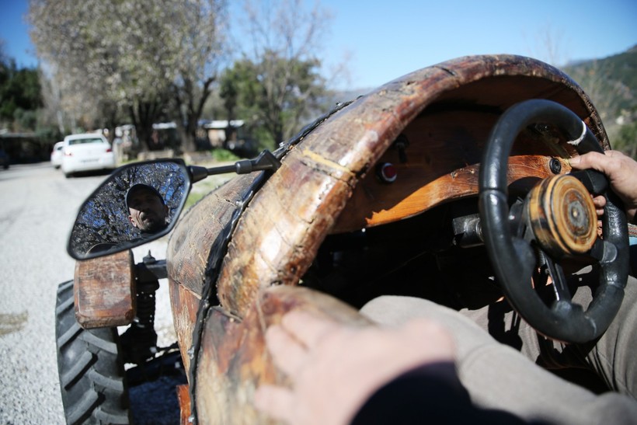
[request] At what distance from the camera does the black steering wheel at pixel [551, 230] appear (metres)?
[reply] approx. 0.713m
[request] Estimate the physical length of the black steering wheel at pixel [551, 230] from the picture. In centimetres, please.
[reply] approx. 34.6cm
